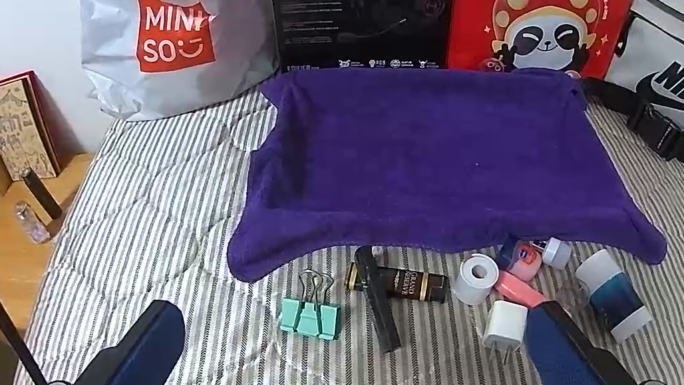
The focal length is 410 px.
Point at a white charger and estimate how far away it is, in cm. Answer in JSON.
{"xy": [505, 322], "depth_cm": 26.5}
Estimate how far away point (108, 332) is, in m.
0.284
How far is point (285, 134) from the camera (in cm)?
38.6
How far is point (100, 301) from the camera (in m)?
0.302
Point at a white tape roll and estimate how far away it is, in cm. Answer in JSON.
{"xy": [475, 278], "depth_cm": 28.5}
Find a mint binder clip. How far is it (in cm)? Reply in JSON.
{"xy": [312, 314], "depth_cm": 28.5}
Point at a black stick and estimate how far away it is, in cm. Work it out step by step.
Pixel: (380, 311)
Endpoints: (361, 247), (392, 350)
Size in the image = √((392 − 361)² + (350 − 247)²) = 108 px
Real size ≈ 7.9 cm
Distance from the camera = focal length × real size ÷ size in the image = 410 × 7.9 ÷ 108 = 30.0 cm
